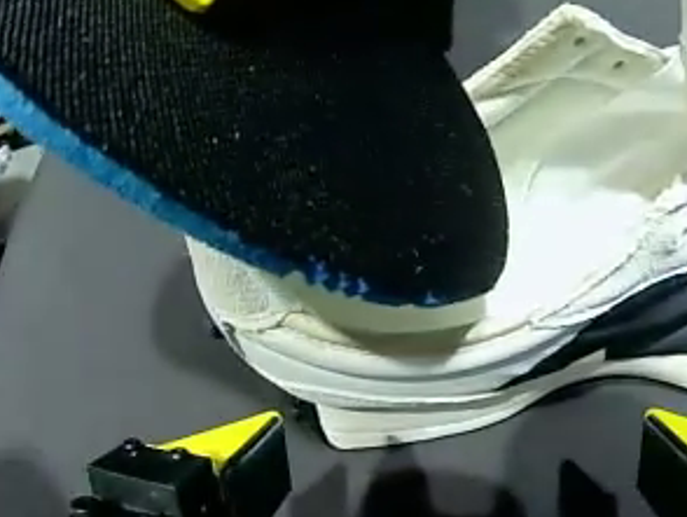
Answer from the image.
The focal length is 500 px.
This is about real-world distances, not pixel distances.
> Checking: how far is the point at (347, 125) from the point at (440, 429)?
13.7 cm.
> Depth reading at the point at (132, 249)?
28.1 cm.
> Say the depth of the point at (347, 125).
7.8 cm.
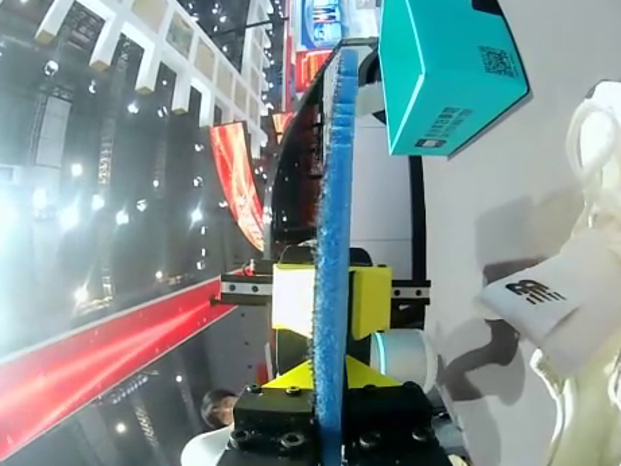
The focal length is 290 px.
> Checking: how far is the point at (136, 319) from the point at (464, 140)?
565.7 cm.
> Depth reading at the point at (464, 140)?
46.6 cm.
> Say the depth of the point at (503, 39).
23.7 cm.
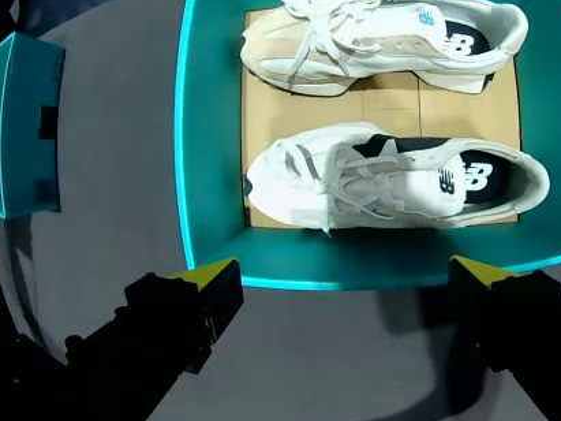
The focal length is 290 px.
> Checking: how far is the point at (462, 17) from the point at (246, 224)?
34.3 cm.
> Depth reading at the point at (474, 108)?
26.9 cm.
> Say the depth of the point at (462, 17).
20.2 cm.
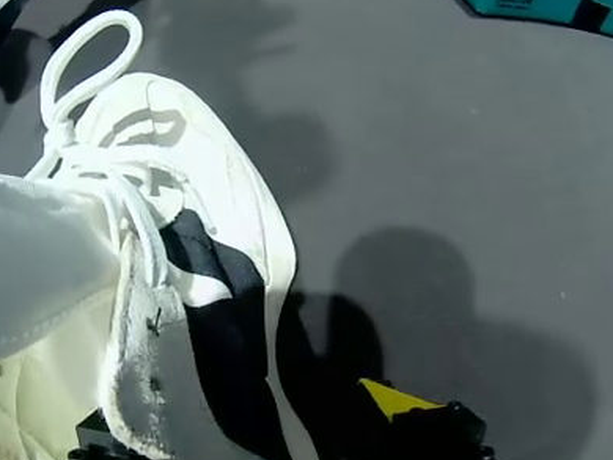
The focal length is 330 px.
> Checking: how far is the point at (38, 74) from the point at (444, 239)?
43.6 cm.
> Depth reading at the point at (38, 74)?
26.3 cm.
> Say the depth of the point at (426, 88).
19.6 cm.
